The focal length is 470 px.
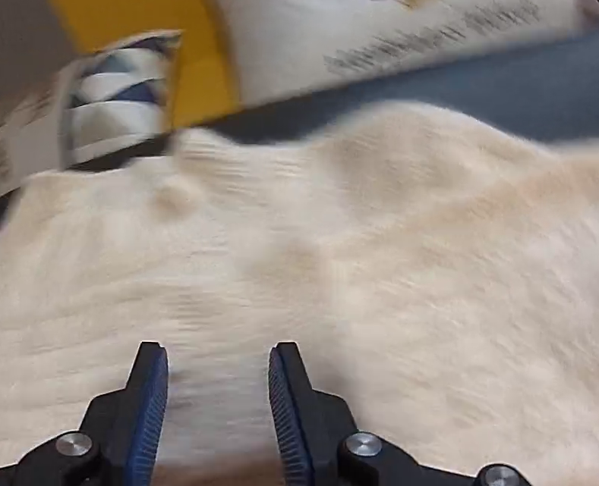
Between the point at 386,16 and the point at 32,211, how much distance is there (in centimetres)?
45.1

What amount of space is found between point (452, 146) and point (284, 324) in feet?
0.348

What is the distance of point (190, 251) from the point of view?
0.209 m

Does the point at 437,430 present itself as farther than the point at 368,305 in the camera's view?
No

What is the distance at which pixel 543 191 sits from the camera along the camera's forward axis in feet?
0.578

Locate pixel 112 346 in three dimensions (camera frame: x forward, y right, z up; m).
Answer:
(0.181, -0.077, -0.044)

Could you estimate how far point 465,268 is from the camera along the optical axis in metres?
0.170

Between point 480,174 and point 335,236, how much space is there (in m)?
0.068

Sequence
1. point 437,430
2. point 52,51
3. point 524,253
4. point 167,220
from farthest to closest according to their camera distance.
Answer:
1. point 52,51
2. point 167,220
3. point 524,253
4. point 437,430

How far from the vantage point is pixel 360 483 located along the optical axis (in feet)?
0.259

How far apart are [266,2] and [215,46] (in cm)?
23.1

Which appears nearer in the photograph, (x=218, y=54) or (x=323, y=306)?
(x=323, y=306)

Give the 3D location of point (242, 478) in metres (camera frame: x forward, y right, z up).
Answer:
(0.141, -0.016, -0.079)

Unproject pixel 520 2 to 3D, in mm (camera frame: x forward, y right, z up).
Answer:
(482, 291, 292)

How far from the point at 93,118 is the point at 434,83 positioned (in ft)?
1.511

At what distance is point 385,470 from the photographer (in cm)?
7.6

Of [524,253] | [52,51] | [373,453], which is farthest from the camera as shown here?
[52,51]

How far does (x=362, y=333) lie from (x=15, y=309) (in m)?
0.176

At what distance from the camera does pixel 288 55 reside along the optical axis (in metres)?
0.537

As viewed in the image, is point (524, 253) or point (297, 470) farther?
point (524, 253)

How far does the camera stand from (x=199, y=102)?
26.03 inches

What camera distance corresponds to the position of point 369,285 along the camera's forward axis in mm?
175

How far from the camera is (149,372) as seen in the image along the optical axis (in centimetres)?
10.8
